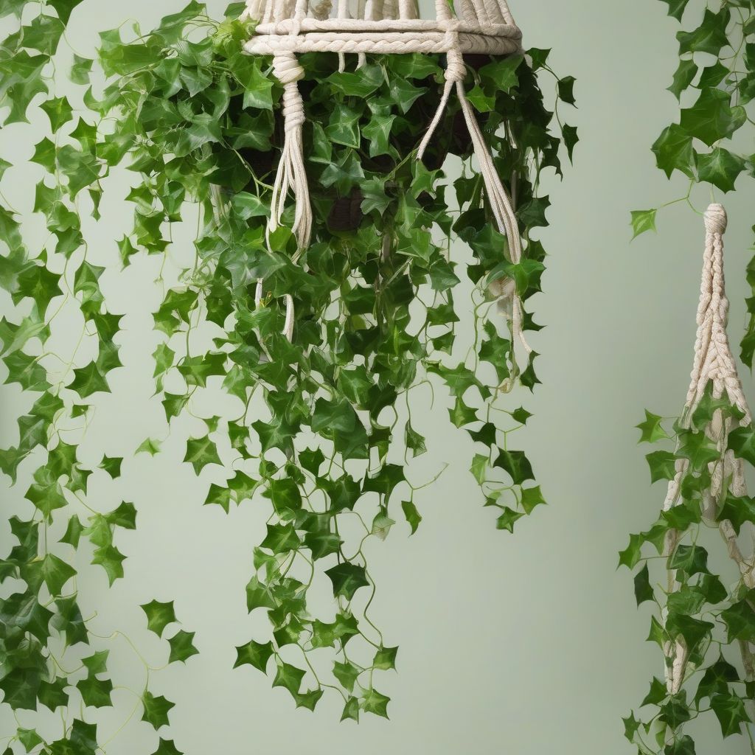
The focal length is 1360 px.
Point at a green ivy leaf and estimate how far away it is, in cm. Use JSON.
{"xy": [712, 117], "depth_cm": 131.0}
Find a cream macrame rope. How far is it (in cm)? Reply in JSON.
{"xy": [290, 167], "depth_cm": 136.4}
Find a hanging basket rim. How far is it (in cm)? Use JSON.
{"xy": [382, 38], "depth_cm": 132.0}
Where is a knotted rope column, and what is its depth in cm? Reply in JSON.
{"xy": [489, 183], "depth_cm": 139.4}
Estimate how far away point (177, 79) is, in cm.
137.6
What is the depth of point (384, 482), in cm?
146.6
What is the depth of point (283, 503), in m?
1.415
